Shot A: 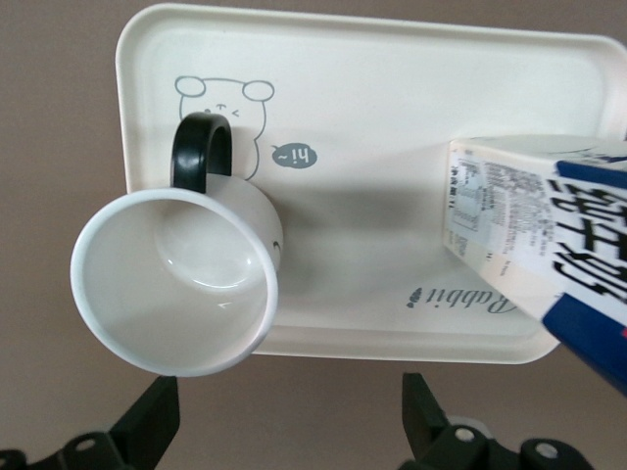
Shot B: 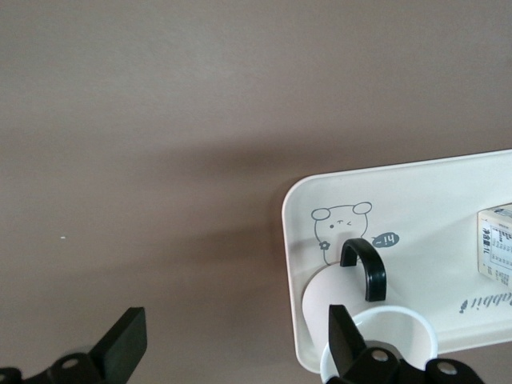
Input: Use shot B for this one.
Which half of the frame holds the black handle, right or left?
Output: Right
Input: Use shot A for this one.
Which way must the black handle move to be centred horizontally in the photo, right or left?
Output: Right
